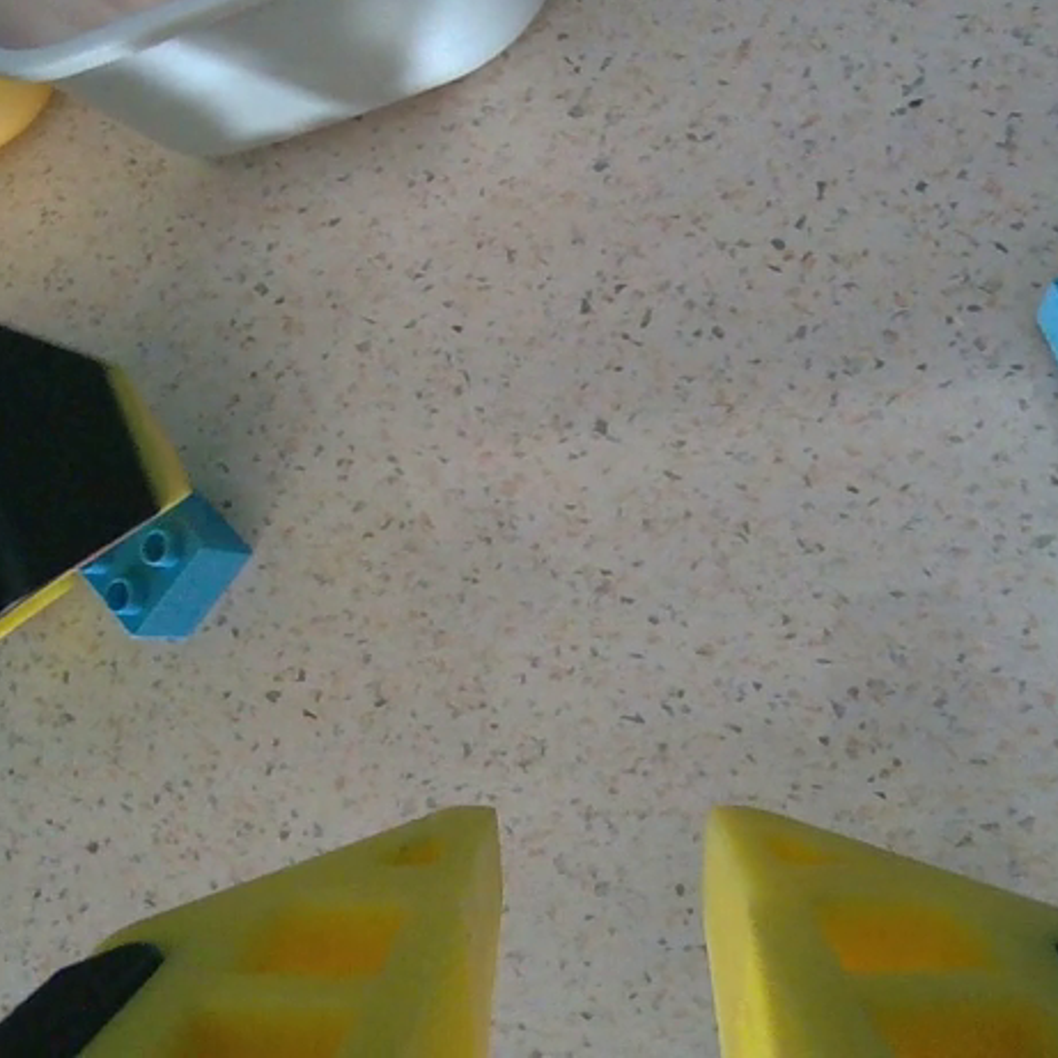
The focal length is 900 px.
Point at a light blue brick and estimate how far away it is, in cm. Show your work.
Pixel: (166, 574)
Edge pixels: (118, 616), (230, 528)
Size in the image = sqrt((230 - 118)^2 + (616 - 528)^2) = 142 px
Actual size: about 3.4 cm
Distance from the camera = focal length * actual size / size in the image = 900 * 3.4 / 142 = 21.5 cm
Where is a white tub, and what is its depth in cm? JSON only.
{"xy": [294, 47], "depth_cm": 20.5}
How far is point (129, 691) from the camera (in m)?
0.248
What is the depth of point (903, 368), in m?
0.196
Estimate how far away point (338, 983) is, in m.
0.059
